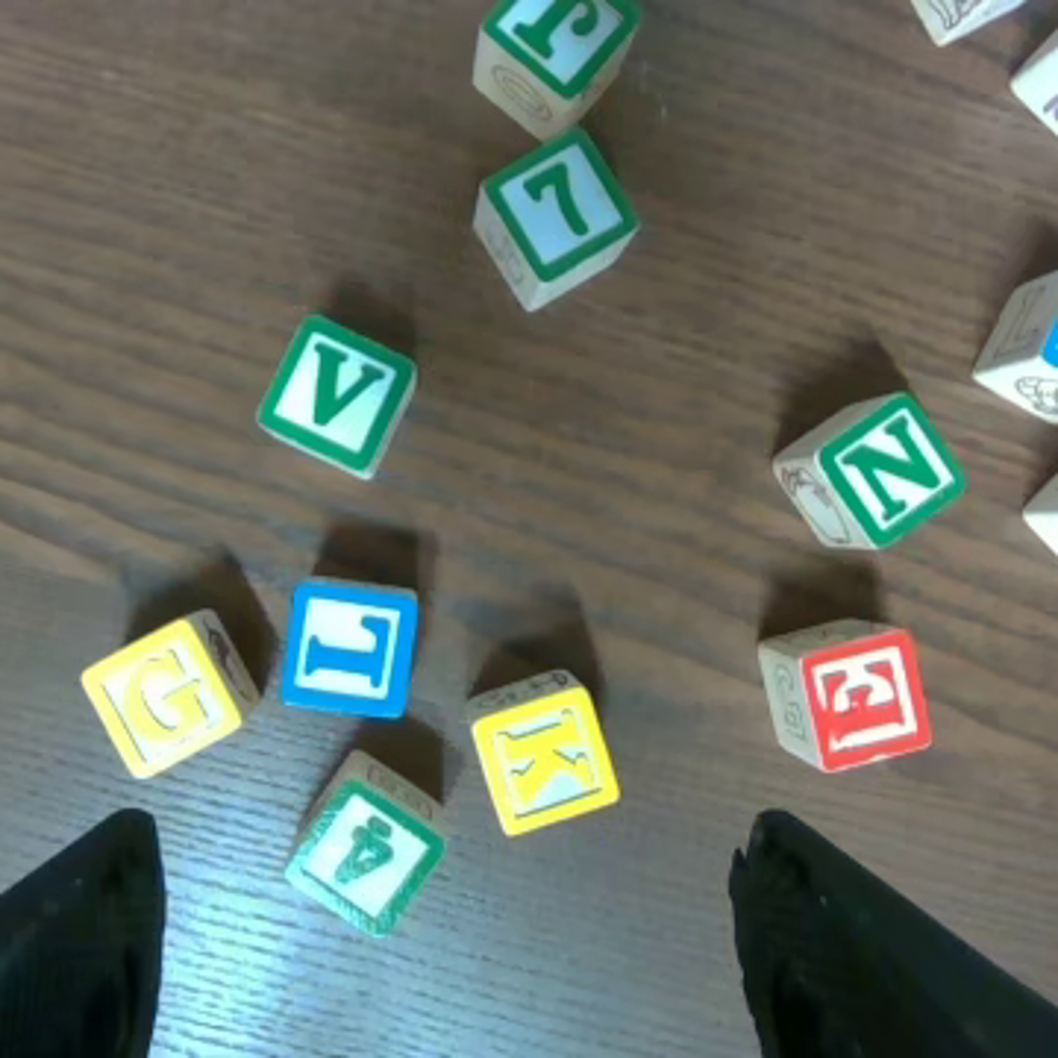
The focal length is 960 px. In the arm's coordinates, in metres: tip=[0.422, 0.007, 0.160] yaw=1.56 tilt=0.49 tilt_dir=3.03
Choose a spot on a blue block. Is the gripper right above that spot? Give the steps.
Blue block: pixel (354, 618)
Spot straight below the gripper: (407, 688)
Gap right in the picture ≈ -0.013 m
Gap up in the picture ≈ 0.017 m
Picture right, in the arm's axes = (cos(yaw), sin(yaw)) = (cos(1.56), sin(1.56)) = (0.011, 1.000)
Picture up, in the arm's axes = (-sin(yaw), cos(yaw)) = (-1.000, 0.011)
Move = gap right · picture right + gap up · picture up = -0.013 · (0.011, 1.000) + 0.017 · (-1.000, 0.011) = (-0.017, -0.013) m
Target = tip + move = (0.422, 0.007) + (-0.017, -0.013) = (0.405, -0.006) m
Length of the move = √((-0.017)² + (-0.013)²) = 0.021 m
Lined up (within 0.02 m)? 0.021 ≥ 0.02, so no
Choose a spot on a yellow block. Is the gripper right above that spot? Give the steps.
Yellow block: pixel (157, 680)
Spot straight below the gripper: (407, 688)
Gap right in the picture ≈ -0.060 m
Gap up in the picture ≈ 0.001 m
Picture right, in the arm's axes = (cos(yaw), sin(yaw)) = (cos(1.56), sin(1.56)) = (0.011, 1.000)
Picture up, in the arm's axes = (-sin(yaw), cos(yaw)) = (-1.000, 0.011)
Move = gap right · picture right + gap up · picture up = -0.060 · (0.011, 1.000) + 0.001 · (-1.000, 0.011) = (-0.002, -0.060) m
Target = tip + move = (0.422, 0.007) + (-0.002, -0.060) = (0.420, -0.053) m
Length of the move = √((-0.002)² + (-0.060)²) = 0.060 m
Lined up (within 0.02 m)? 0.060 ≥ 0.02, so no
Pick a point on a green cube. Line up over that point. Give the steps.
Green cube: pixel (339, 395)
Spot straight below the gripper: (407, 688)
Gap right in the picture ≈ -0.017 m
Gap up in the picture ≈ 0.071 m
Picture right, in the arm's axes = (cos(yaw), sin(yaw)) = (cos(1.56), sin(1.56)) = (0.011, 1.000)
Picture up, in the arm's axes = (-sin(yaw), cos(yaw)) = (-1.000, 0.011)
Move = gap right · picture right + gap up · picture up = -0.017 · (0.011, 1.000) + 0.071 · (-1.000, 0.011) = (-0.071, -0.016) m
Target = tip + move = (0.422, 0.007) + (-0.071, -0.016) = (0.351, -0.009) m
Length of the move = √((-0.071)² + (-0.016)²) = 0.073 m
Lined up before the move (within 0.02 m)? 0.073 ≥ 0.02, so no
